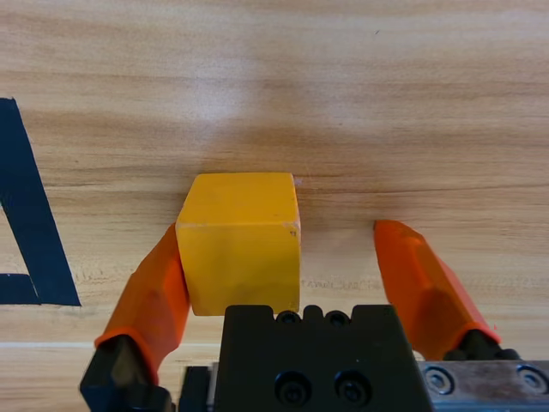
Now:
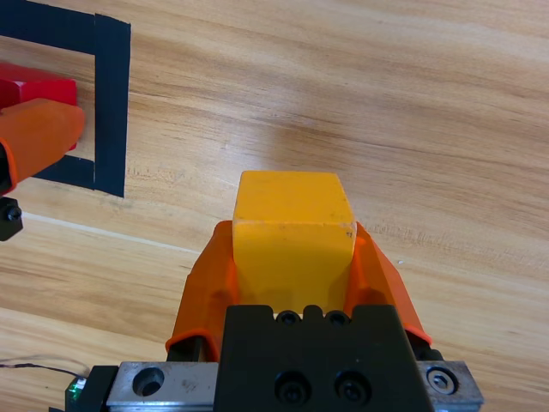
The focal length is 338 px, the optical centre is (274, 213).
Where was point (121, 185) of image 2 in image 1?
[73, 294]
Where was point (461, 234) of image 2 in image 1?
[509, 271]
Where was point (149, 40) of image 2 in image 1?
[49, 116]
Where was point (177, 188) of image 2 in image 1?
hidden
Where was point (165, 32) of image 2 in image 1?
[69, 101]
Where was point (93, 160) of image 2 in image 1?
[26, 273]
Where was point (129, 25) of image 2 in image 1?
[12, 101]
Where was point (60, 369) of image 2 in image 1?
out of view
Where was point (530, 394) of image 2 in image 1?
out of view
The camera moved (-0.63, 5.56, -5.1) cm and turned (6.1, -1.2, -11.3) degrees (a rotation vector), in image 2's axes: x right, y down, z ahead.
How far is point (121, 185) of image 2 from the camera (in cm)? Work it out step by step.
Same point in image 1: (73, 294)
Lens distortion: small
Corrected for the turn = (73, 294) rotated by (-6.1, 1.2, 11.3) degrees = (62, 290)
Parallax in y = 290 - 185 = 105 px
Pixels from centre = 290 - 213 = 77 px
Depth = (focal length × move down - pixels from centre × move ahead) / parallax = (338 × 5.56 - 77 × (-5.1)) / 105 = (1879.28 - (-392.7)) / 105 = 2271.98 / 105 = 21.6 cm
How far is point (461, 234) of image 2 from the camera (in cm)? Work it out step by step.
Same point in image 1: (509, 271)
Lens distortion: small
Corrected for the turn = (509, 271) rotated by (-6.1, 1.2, 11.3) degrees = (507, 358)
Parallax in y = 358 - 234 = 124 px
Pixels from centre = 358 - 213 = 145 px
Depth = (focal length × move down - pixels from centre × move ahead) / parallax = (338 × 5.56 - 145 × (-5.1)) / 124 = (1879.28 - (-739.5)) / 124 = 2618.78 / 124 = 21.1 cm
